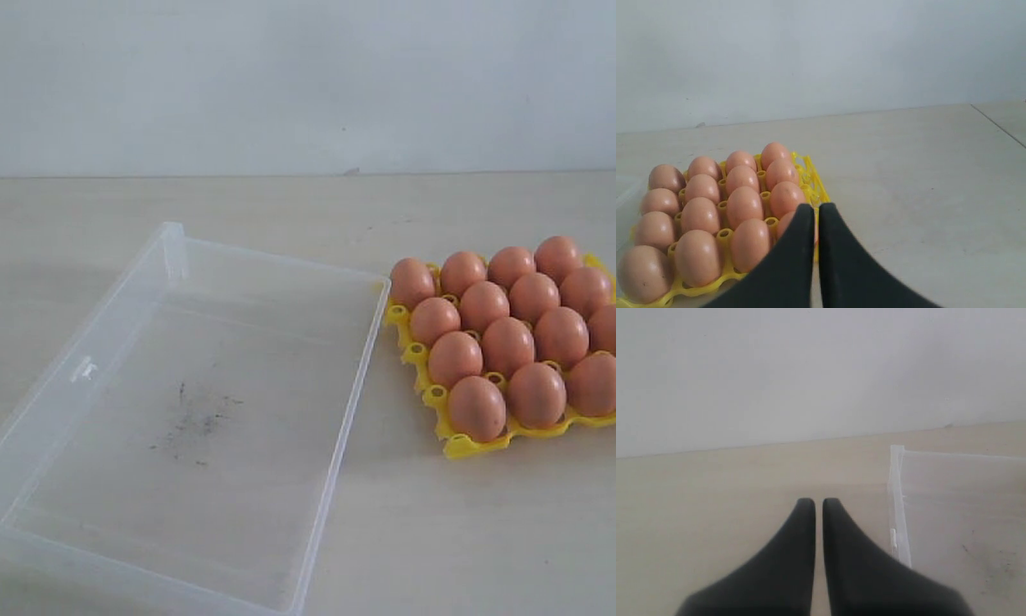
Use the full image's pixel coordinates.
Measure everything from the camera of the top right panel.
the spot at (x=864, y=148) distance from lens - 57.0 cm
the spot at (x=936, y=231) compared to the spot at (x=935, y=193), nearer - the spot at (x=936, y=231)
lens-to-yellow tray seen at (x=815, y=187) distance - 43.5 cm
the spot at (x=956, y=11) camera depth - 61.9 cm
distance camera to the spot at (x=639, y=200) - 46.6 cm
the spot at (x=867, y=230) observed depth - 39.1 cm
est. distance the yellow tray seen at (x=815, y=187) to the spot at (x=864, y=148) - 16.8 cm
